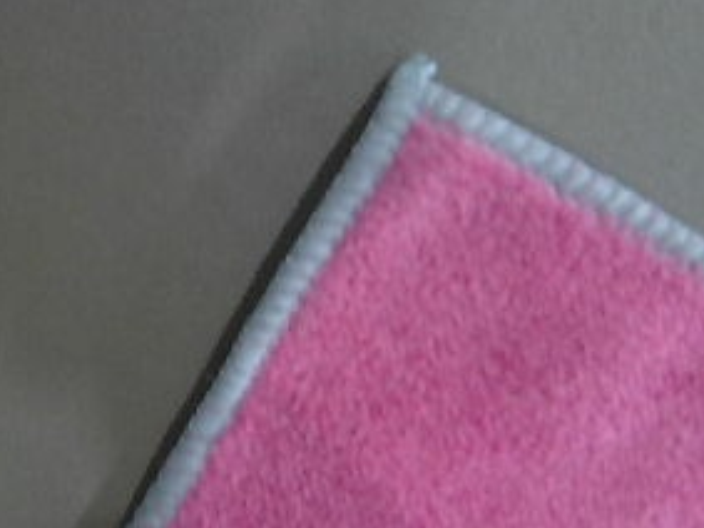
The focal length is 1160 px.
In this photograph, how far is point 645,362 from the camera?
0.212 m

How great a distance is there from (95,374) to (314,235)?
44 millimetres

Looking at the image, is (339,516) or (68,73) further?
(339,516)

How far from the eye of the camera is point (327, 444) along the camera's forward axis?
204 mm

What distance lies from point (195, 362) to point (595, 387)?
0.069m

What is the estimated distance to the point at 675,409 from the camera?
0.708 ft

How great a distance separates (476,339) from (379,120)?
4.2cm

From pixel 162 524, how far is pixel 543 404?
0.069m

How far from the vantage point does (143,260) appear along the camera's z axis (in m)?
0.193

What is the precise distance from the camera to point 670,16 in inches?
8.08

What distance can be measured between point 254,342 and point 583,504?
0.215 feet

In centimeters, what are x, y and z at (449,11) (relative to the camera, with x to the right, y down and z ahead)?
(1.6, -4.3, 19.7)

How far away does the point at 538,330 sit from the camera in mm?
207

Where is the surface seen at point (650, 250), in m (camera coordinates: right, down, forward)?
(0.051, -0.003, 0.209)

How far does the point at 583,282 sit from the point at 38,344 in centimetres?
9.4

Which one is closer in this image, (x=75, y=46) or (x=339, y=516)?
(x=75, y=46)

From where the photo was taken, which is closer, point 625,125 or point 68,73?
point 68,73

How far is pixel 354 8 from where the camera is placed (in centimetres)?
19.3

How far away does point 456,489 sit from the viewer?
0.689ft

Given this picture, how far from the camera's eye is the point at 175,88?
189 mm

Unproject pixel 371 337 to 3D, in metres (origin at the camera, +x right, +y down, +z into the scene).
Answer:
(0.003, 0.012, 0.202)
